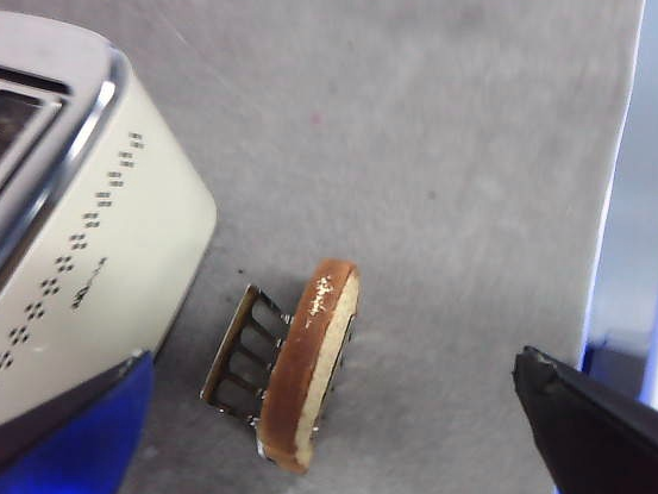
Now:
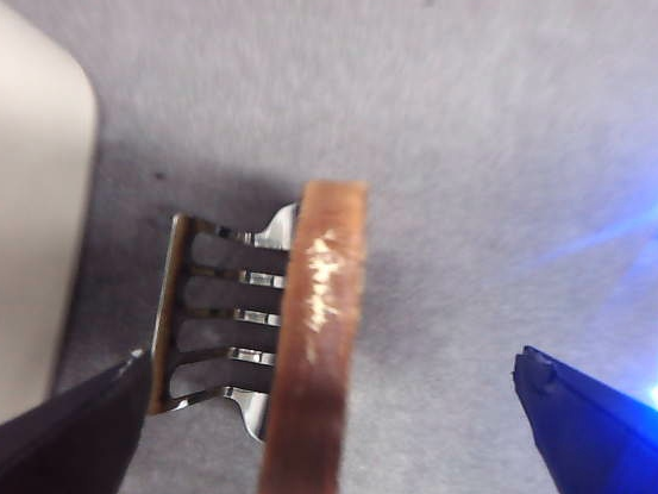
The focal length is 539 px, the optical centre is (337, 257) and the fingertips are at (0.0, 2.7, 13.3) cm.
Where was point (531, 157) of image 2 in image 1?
[482, 298]
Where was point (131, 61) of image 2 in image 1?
[242, 202]
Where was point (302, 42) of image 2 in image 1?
[349, 207]
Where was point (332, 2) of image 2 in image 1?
[372, 189]
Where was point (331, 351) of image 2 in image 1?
[317, 324]
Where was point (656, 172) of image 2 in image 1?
[565, 322]
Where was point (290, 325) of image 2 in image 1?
[300, 311]
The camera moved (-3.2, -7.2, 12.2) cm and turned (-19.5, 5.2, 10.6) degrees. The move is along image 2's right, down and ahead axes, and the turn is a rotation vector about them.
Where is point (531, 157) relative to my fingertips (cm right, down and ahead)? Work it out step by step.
In image 1: (482, 298)
Lens distortion: small
Without the rotation = (482, 298) rotated by (19.5, -5.2, -10.6) degrees = (423, 89)
Disparity in x = 423 - 531 = -108 px
Pixels from centre = 423 - 337 = 86 px
Depth = (focal length * move right - pixels from centre * move ahead) / disparity = (539 * (-3.2) - 86 * 12.2) / (-108) = (-1724.8 - 1049.2) / (-108) = -2774 / (-108) = 25.7 cm
Right of the camera = (x - centre x) * depth / focal length = (531 - 337) * 25.7 / 539 = 9.3 cm
Down from the camera = (y - centre y) * depth / focal length = (157 - 257) * 25.7 / 539 = -4.8 cm
From the fingertips = (right, down, depth) - fingertips = (9.3, -4.8, 25.7) - (0.0, 2.7, 13.3) = (9.3, -7.5, 12.4) cm
Is that point where the fingertips would close? no
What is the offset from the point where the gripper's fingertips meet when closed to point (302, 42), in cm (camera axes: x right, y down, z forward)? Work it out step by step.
In image 1: (349, 207)
Lens distortion: small
Without the rotation = (349, 207) rotated by (19.5, -5.2, -10.6) degrees = (270, 12)
Disparity in x = 270 - 302 = -32 px
Pixels from centre = 270 - 337 = -67 px
Depth = (focal length * move right - pixels from centre * move ahead) / disparity = (539 * (-3.2) - (-67) * 12.2) / (-32) = (-1724.8 - (-817.4)) / (-32) = -907.4 / (-32) = 28.4 cm
Right of the camera = (x - centre x) * depth / focal length = (302 - 337) * 28.4 / 539 = -1.8 cm
Down from the camera = (y - centre y) * depth / focal length = (42 - 257) * 28.4 / 539 = -11.3 cm
From the fingertips = (right, down, depth) - fingertips = (-1.8, -11.3, 28.4) - (0.0, 2.7, 13.3) = (-1.8, -14.0, 15.1) cm
Is that point where the fingertips would close? no
